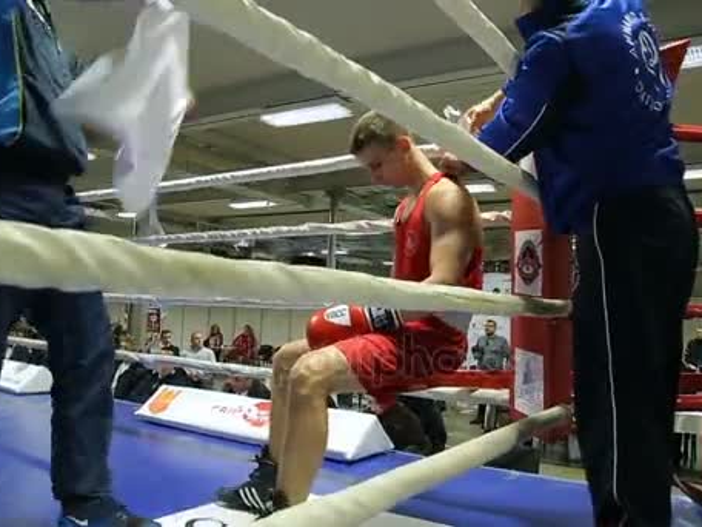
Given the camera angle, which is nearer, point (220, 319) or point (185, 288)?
point (185, 288)

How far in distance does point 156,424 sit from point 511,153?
5.29ft

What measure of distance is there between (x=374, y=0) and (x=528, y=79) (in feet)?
11.2

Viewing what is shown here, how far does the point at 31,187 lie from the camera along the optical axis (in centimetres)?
108

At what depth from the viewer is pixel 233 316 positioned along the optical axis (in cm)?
1488

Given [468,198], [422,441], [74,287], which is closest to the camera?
[74,287]

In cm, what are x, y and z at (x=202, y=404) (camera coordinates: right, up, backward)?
(-49, -46, -229)

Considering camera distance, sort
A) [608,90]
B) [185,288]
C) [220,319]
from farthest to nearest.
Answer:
[220,319] → [608,90] → [185,288]

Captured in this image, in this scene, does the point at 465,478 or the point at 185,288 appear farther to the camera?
the point at 465,478

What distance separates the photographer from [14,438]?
196cm

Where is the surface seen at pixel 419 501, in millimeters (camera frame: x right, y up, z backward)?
(152, -525, -1527)

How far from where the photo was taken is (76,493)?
44.7 inches

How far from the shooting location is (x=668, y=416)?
109 centimetres

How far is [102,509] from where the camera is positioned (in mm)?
1144

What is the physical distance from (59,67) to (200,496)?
89 centimetres

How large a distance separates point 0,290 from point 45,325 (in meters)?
0.13

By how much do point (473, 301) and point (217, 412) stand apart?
4.71 ft

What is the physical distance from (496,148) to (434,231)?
1.03ft

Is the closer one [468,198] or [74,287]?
[74,287]

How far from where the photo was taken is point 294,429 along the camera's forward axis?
3.92 ft

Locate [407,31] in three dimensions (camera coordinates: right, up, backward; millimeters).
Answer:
(383, 1576, -4702)

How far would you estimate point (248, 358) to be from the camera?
9.17 metres

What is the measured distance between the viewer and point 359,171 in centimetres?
816
